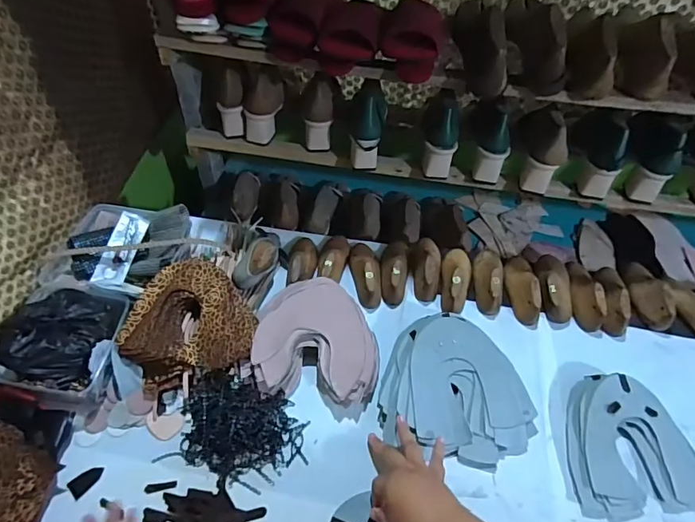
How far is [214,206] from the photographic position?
3.733 feet

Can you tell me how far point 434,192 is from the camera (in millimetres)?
1200

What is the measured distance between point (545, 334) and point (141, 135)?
3.191 ft

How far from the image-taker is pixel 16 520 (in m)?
0.53

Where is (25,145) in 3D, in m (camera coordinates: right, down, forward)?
(-0.515, -0.185, 0.706)

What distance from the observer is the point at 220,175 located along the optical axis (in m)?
1.12

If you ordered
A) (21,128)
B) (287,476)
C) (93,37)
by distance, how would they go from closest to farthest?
(287,476)
(21,128)
(93,37)

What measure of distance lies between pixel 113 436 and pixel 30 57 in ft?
1.95

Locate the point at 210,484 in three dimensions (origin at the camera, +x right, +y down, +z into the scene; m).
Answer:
(-0.182, 0.295, 0.603)

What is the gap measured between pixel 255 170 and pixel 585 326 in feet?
2.82

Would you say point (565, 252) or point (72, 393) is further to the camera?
point (565, 252)

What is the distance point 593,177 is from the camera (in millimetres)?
818

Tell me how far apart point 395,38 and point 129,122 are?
63.9cm

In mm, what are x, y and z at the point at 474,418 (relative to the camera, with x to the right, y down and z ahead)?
(177, 221, 655)

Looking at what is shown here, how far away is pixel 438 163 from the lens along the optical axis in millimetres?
839

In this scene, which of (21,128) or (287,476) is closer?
(287,476)

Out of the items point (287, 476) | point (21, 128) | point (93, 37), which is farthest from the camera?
point (93, 37)

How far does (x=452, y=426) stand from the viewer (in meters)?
0.65

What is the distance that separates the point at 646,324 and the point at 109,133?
1.07 meters

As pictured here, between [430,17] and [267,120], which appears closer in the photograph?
[430,17]

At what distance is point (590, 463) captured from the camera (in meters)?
0.64

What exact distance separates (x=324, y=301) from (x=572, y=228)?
71.5 centimetres

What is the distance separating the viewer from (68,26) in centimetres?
75.8
